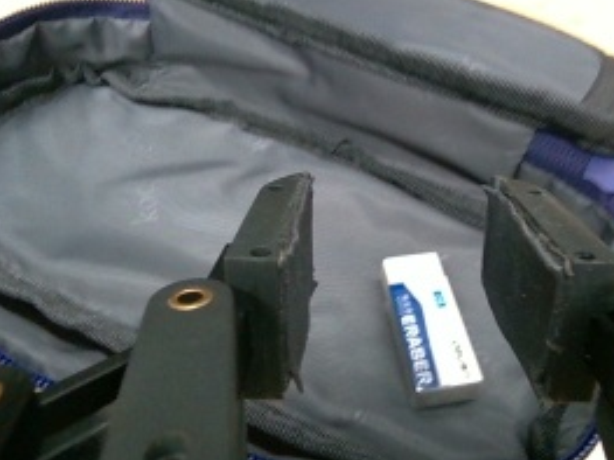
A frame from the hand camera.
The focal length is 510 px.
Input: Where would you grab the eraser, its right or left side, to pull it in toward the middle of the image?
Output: left
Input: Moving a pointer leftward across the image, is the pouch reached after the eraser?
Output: yes
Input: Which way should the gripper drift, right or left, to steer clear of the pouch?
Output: right
